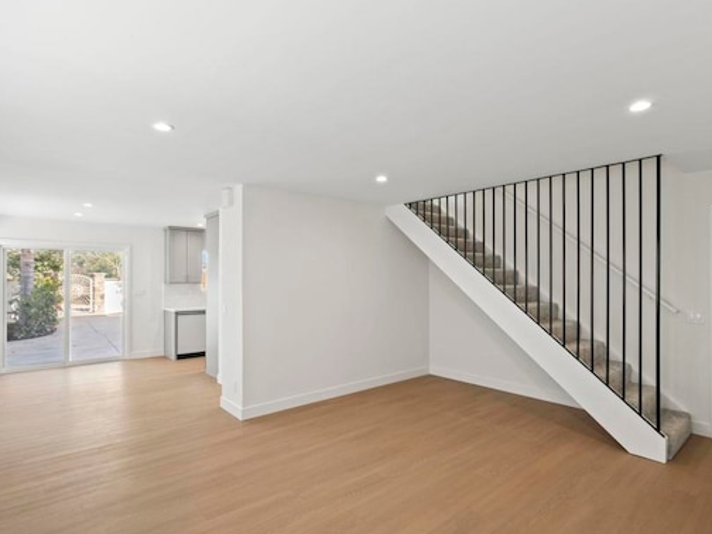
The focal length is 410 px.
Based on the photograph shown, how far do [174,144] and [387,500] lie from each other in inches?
117

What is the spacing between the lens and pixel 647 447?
331 cm

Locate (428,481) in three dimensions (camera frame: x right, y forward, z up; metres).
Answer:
(0.53, 2.94, -1.57)

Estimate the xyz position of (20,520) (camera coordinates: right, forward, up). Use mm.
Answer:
(-2057, 2377, -1553)

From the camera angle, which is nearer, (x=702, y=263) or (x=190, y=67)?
(x=190, y=67)

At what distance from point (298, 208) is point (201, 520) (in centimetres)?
324

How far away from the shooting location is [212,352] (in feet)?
19.6

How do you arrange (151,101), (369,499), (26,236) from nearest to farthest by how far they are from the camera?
(151,101), (369,499), (26,236)

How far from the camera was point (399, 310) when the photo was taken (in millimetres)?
5837

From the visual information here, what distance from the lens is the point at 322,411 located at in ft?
14.6

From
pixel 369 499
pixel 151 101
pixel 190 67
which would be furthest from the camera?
pixel 369 499

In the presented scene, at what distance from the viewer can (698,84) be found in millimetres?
2171

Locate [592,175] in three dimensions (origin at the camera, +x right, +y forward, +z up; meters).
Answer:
(2.33, 4.10, 0.90)

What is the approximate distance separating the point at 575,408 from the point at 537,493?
217 cm

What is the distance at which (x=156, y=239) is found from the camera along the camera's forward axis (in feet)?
25.0

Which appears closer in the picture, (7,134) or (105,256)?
(7,134)

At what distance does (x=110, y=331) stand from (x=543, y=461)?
720 centimetres

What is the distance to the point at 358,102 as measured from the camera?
7.70 feet

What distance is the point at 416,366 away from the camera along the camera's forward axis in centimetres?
602

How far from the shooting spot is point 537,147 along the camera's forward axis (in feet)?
10.4

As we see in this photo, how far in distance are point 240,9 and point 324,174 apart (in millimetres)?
2406

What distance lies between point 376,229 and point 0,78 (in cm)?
416
